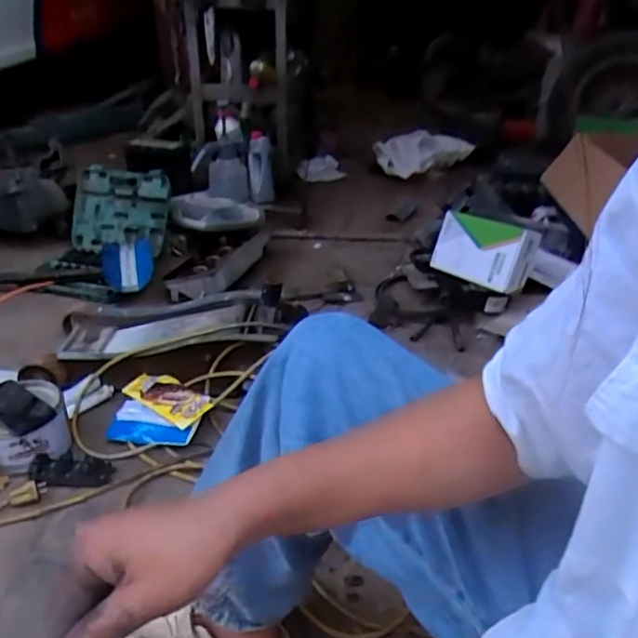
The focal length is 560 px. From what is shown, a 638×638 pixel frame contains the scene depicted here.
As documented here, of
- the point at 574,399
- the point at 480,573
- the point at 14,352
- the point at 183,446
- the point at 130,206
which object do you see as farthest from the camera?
the point at 130,206

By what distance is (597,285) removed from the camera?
0.28 m

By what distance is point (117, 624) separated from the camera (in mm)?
294

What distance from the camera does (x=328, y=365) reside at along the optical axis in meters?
0.49

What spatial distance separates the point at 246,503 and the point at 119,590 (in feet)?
0.26

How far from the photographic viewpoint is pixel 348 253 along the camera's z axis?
1.75m

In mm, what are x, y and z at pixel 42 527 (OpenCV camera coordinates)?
(-437, 330, 879)

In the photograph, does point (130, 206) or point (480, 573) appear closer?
point (480, 573)

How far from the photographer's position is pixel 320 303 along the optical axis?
4.870 feet

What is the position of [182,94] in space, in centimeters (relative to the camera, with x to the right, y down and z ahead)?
(-65.6, -108.1, 267.5)

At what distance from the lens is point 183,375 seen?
1.11 metres

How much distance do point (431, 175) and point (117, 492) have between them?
1859mm

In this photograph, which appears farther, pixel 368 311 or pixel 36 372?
pixel 368 311

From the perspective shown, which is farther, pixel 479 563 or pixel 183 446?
pixel 183 446

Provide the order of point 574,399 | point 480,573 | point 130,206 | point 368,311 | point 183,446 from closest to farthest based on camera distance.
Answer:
point 574,399 < point 480,573 < point 183,446 < point 368,311 < point 130,206

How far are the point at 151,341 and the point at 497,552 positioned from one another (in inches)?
34.31

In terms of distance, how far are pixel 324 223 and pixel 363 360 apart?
4.992 feet

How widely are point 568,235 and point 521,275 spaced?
36.6 cm

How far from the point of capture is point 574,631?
34.6 centimetres

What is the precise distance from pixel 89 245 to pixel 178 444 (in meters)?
0.97

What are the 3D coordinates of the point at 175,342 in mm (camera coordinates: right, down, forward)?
(-287, 47, 1111)

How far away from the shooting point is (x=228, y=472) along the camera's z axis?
0.59m

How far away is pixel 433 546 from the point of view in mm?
441
